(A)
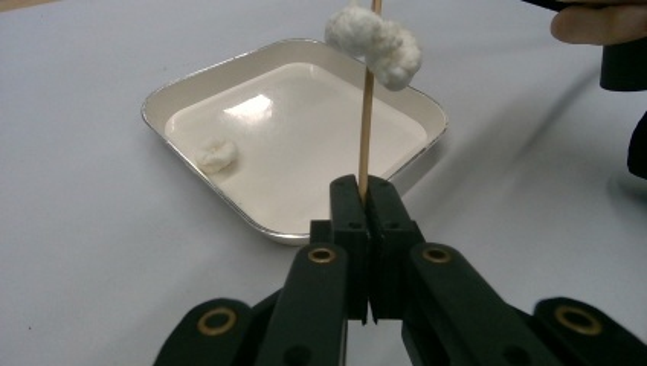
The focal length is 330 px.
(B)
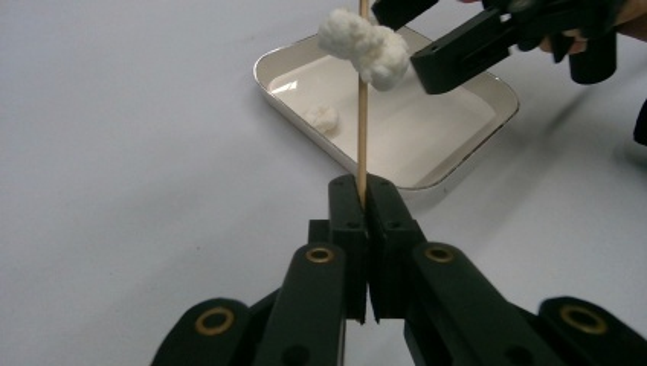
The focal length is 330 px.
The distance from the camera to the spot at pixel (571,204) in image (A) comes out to 19.4 centimetres.
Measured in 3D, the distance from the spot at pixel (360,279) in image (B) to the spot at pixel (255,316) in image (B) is 2.6 centimetres.
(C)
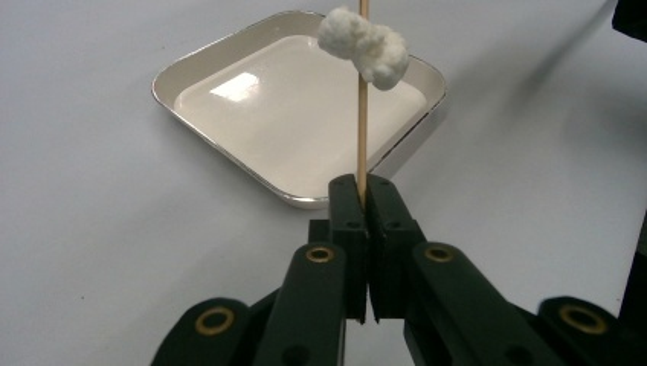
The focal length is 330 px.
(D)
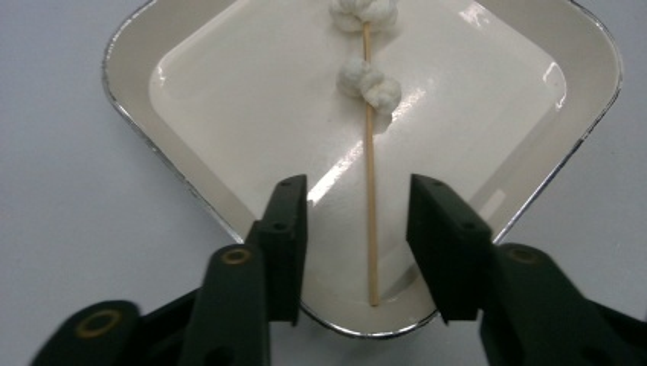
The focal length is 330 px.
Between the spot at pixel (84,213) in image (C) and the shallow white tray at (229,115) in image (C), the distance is 9.6 centimetres.
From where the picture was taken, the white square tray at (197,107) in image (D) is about 13.2 centimetres away.
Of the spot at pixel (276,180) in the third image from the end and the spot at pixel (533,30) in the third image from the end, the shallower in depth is the spot at pixel (533,30) in the third image from the end.
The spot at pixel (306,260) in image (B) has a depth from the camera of 6.8 centimetres.
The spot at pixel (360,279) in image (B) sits 7.7 centimetres from the camera.
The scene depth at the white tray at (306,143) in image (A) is 20.9 centimetres.
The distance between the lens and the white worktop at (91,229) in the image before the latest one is 16.0 centimetres.
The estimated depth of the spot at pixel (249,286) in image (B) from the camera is 15.3 centimetres.
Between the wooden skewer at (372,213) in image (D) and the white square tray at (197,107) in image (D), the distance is 8.0 centimetres.
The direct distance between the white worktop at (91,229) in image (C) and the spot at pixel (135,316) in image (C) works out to 5.3 centimetres.
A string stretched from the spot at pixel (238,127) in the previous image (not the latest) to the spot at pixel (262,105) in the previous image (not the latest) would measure 2.5 centimetres.
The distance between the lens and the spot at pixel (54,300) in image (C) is 13.9 centimetres.
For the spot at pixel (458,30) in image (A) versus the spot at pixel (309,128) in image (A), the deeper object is the spot at pixel (458,30) in image (A).
